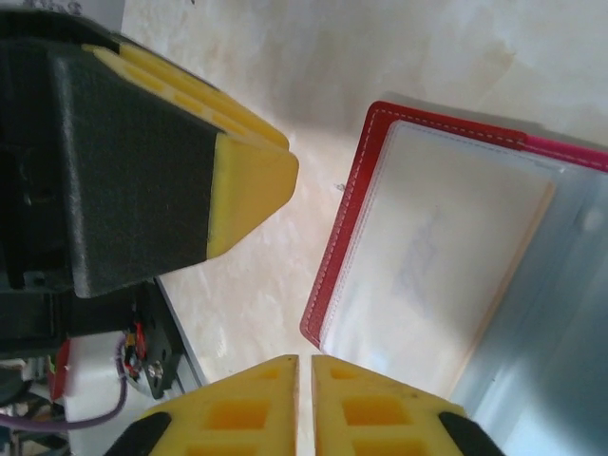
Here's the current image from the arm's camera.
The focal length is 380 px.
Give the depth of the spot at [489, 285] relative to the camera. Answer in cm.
about 10.6 cm
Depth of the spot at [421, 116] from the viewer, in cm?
about 13.1 cm
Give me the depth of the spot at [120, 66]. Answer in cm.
about 8.9 cm
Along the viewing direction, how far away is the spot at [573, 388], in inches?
about 3.6 in
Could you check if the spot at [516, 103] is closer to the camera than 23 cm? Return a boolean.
true
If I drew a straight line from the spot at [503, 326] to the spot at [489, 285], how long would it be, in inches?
about 0.5 in
